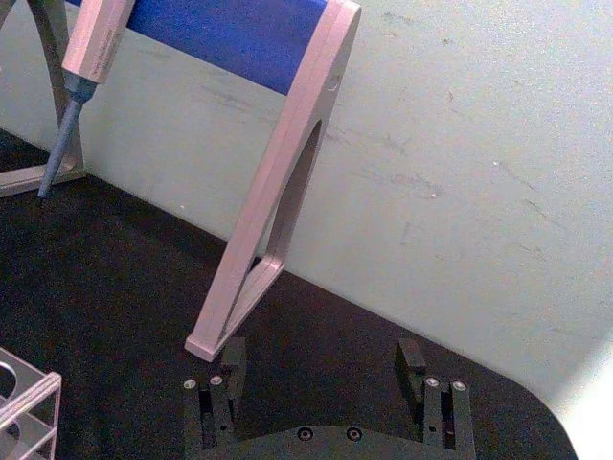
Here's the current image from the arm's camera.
How much farther from the viewer is the point at (364,72) than the point at (65,121)?
82 millimeters.

What's the camera depth reading for the point at (594,190)?
340 millimeters.

Can you tell how far the point at (165,245) is from the camera?
410 millimeters.

Say the depth of the point at (486,424).
344 millimeters.

